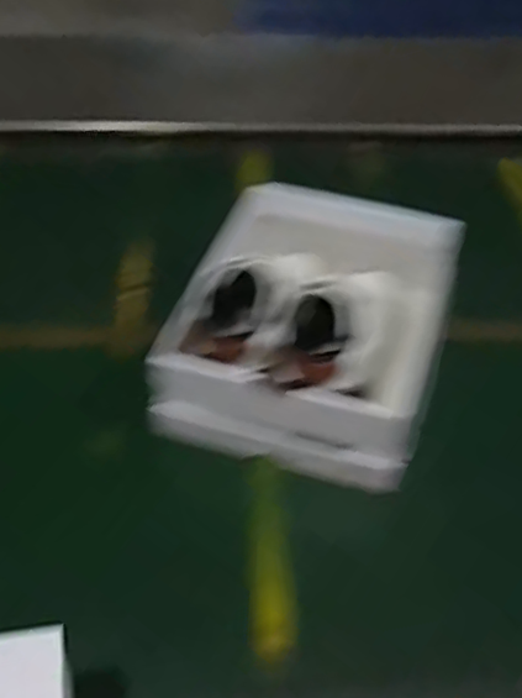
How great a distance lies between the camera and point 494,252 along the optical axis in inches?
34.76

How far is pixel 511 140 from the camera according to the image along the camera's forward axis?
3.502ft

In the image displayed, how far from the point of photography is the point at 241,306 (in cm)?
65.6

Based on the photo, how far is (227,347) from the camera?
2.124ft

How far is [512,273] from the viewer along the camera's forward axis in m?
0.877

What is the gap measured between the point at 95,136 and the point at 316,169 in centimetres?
29.8

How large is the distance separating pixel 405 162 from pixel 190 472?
0.535m

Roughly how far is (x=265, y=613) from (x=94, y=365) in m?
0.291

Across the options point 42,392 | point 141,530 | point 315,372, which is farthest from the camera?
point 141,530

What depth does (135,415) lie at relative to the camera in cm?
77.4

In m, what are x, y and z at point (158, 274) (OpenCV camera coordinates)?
(-0.112, -0.081, 0.852)

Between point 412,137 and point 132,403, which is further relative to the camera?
point 412,137

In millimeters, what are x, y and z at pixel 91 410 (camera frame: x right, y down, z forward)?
(-162, 59, 753)

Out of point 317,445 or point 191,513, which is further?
point 191,513

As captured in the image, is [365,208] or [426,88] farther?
[426,88]

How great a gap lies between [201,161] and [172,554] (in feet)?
1.627

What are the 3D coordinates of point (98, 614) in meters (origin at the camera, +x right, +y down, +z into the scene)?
(-0.161, 0.263, 0.784)

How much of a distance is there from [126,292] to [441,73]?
0.572m

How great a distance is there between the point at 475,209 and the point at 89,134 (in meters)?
0.511

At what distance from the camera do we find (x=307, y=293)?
65.5 cm

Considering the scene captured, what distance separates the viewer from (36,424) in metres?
0.725

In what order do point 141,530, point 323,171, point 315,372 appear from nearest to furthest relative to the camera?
1. point 315,372
2. point 141,530
3. point 323,171

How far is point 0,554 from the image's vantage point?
0.724 metres
